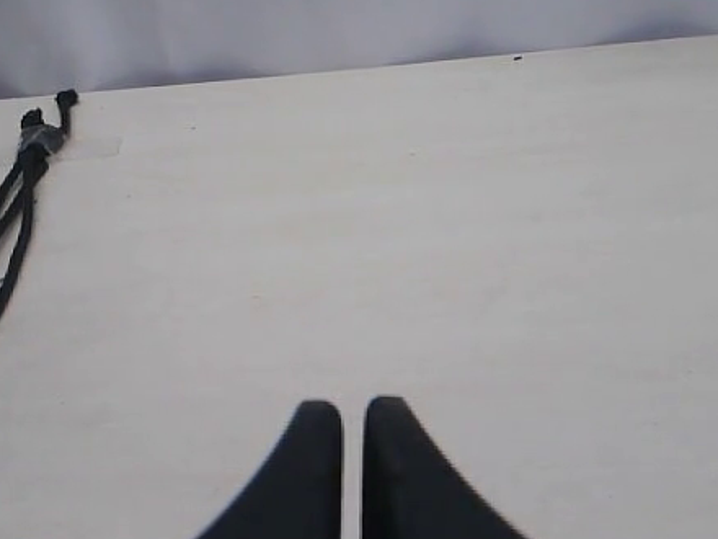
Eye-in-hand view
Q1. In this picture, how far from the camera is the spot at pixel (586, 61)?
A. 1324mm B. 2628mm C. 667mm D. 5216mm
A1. C.

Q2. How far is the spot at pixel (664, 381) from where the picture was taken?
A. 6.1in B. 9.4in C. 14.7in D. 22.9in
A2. C.

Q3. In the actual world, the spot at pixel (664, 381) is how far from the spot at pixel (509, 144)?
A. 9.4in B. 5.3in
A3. A.

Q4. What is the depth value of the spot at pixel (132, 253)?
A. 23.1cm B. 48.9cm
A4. B.

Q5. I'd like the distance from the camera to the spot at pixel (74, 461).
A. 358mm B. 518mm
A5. A.

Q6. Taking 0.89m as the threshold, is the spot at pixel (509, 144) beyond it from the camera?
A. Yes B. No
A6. B.

